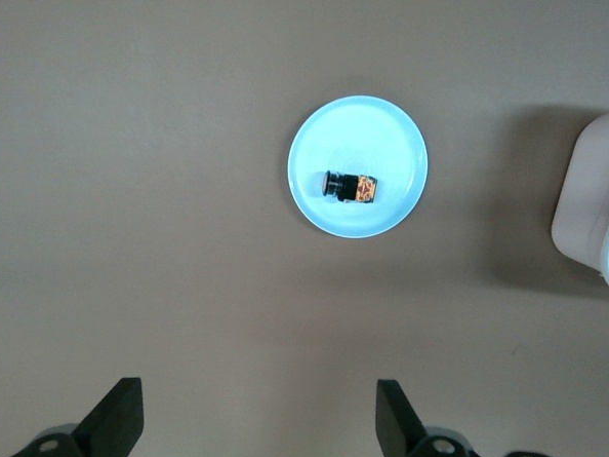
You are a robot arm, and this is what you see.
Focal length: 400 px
the light blue plate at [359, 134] horizontal side vs hand ... right
gripper approach offset of the light blue plate (metres) ... 0.387
vertical fingertip jog to the light blue plate in wrist frame (metres) ... 0.186 up
